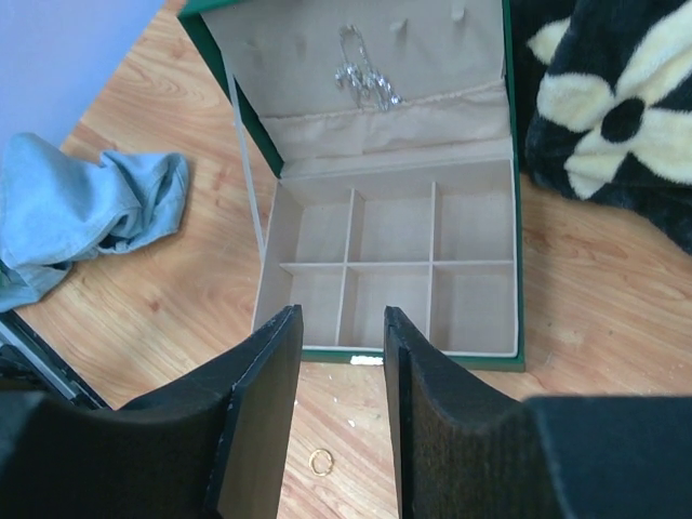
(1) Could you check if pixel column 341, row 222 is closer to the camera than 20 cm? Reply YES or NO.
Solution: NO
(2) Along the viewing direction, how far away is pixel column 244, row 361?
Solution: 9.6 cm
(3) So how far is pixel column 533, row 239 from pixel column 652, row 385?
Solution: 14.7 cm
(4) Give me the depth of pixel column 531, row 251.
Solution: 41.0 cm
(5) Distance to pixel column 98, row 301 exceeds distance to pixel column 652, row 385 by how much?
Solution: 23.9 cm
